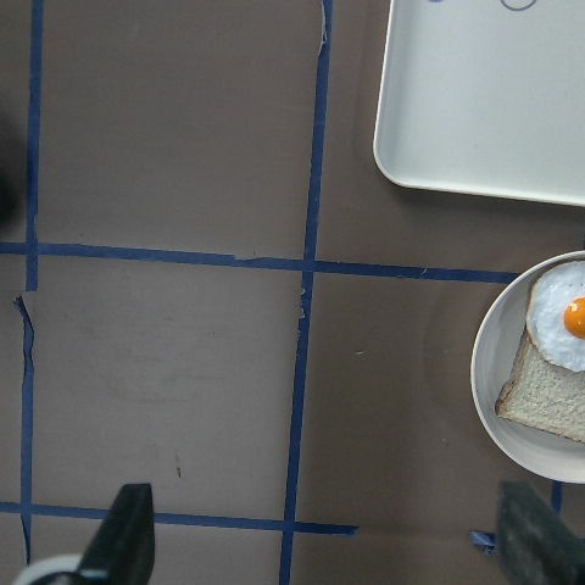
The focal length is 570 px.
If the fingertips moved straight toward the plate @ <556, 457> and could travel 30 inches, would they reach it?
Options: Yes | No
Yes
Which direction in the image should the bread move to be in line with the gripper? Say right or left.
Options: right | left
left
